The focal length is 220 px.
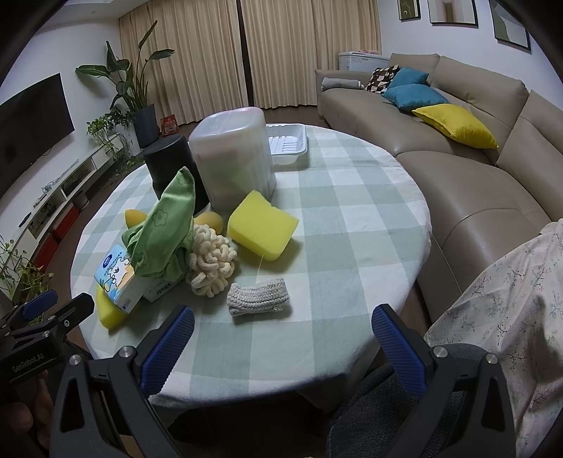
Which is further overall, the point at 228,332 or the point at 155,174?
the point at 155,174

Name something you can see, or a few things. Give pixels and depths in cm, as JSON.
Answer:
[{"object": "cream knitted puff", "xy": [209, 260], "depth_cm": 18.1}, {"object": "grey knitted roll", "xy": [258, 294], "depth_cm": 18.0}, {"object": "thick yellow sponge", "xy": [262, 225], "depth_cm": 21.6}, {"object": "white tray", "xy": [286, 142], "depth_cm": 44.8}, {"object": "round checked table", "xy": [352, 218], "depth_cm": 26.4}, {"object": "blue tissue pack", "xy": [116, 274], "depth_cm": 16.8}]

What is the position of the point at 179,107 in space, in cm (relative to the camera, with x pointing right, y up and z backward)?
(-143.0, 190.8, -232.3)

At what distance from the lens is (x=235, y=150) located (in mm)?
224

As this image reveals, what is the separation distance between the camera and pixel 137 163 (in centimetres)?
175.3

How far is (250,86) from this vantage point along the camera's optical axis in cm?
222.5

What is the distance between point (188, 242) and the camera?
0.584 feet

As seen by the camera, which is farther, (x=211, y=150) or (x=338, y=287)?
(x=211, y=150)

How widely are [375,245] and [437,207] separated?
0.393 m

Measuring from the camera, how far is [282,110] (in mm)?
2387

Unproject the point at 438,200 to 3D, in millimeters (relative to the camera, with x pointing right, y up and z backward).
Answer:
(416, 116, -453)

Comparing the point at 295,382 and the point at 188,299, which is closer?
the point at 295,382

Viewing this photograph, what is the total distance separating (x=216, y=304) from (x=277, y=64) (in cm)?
293.6

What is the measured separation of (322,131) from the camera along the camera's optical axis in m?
0.499

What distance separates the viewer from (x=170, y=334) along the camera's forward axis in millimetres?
82

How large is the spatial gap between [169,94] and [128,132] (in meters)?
0.922

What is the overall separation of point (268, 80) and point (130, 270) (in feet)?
9.588

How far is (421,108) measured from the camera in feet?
2.541
